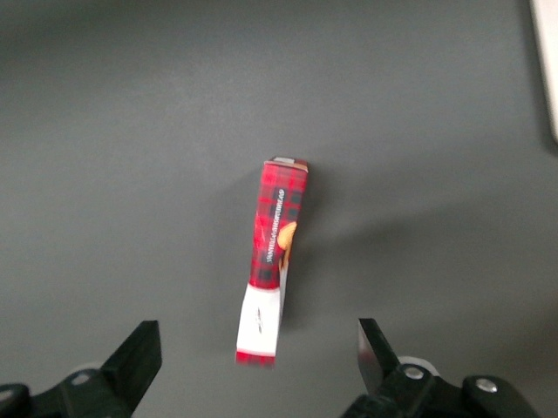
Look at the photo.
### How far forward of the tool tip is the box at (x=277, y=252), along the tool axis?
6.1 inches.

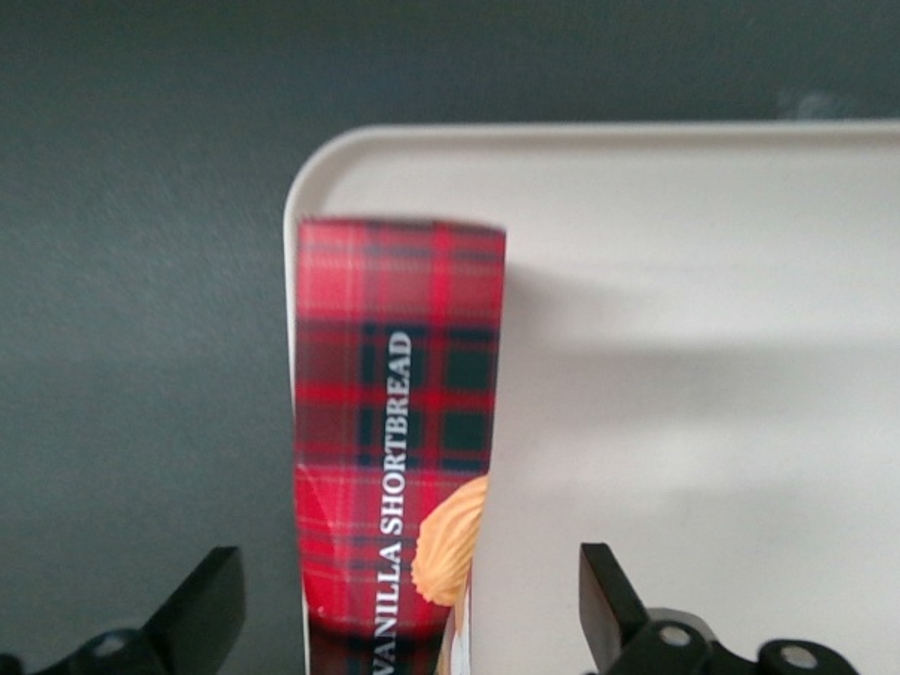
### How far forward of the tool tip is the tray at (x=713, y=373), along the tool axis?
2.7 inches.

